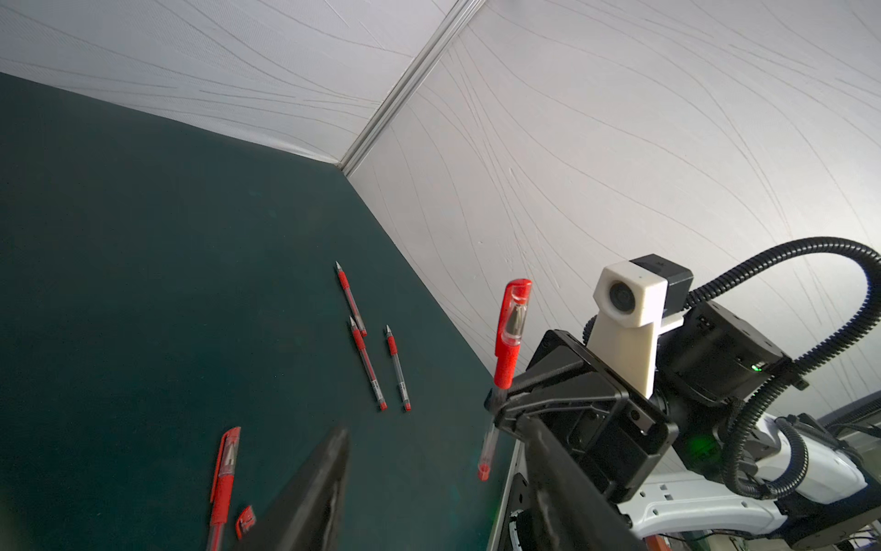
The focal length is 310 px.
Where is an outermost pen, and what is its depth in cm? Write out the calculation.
Pixel: (341, 274)
Edge pixels: (336, 262), (365, 335)
Span in pixels = sqrt((365 - 336)^2 + (335 - 262)^2) = 79 px
Actual span: about 13.0 cm
Depth = focal length * actual span / span in pixels = 310 * 13.0 / 79 = 51.0 cm
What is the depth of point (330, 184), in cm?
68.7
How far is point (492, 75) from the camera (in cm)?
67.3
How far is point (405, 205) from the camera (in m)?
0.783
